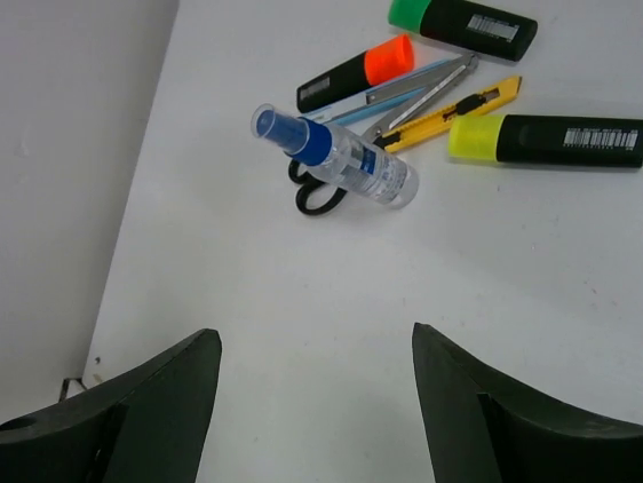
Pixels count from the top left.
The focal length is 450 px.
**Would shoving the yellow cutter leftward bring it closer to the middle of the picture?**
yes

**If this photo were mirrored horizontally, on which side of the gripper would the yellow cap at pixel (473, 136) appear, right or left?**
left

